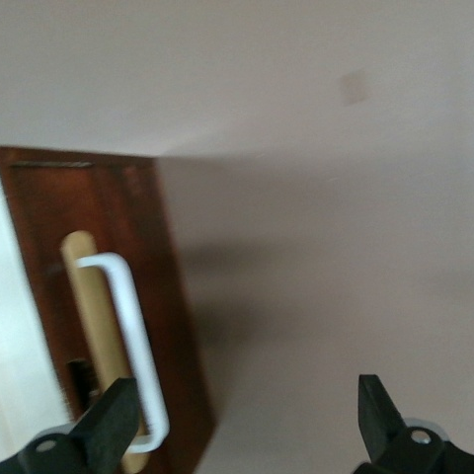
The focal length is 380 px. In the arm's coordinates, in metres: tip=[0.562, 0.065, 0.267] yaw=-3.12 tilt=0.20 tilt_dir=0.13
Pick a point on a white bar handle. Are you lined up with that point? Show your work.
White bar handle: at (132, 346)
Going straight down, the gripper lands at: (310, 245)
Error right in the picture: about -0.123 m
Error up in the picture: about -0.054 m
Picture right, in the arm's axes = (cos(yaw), sin(yaw)) = (cos(-3.12), sin(-3.12)) = (-1.000, -0.022)
Picture up, in the arm's axes = (-sin(yaw), cos(yaw)) = (0.022, -1.000)
Move = error right * picture right + error up * picture up = -0.123 * (-1.000, -0.022) + (-0.054) * (0.022, -1.000) = (0.122, 0.057) m
New position = tip + move = (0.562, 0.065) + (0.122, 0.057) = (0.684, 0.122) m
Length of the move = sqrt(0.122^2 + 0.057^2) = 0.135 m
Lined up (within 0.02 m)? 0.135 >= 0.02, so no
